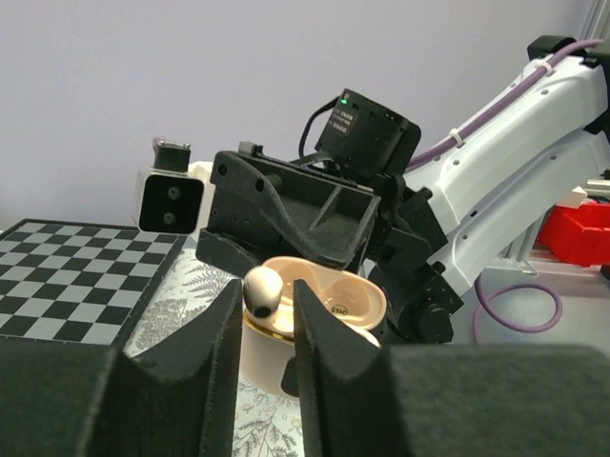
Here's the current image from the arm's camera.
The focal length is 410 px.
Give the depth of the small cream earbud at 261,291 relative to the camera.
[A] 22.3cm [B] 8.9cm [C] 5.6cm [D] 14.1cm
[D]

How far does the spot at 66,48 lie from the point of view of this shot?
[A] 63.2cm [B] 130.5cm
[A]

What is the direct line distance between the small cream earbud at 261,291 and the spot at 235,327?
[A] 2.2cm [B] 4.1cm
[A]

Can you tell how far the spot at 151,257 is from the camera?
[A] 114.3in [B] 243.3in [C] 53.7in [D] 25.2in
[D]

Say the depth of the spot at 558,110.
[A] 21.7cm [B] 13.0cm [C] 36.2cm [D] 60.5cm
[C]

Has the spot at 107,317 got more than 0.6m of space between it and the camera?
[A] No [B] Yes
[A]

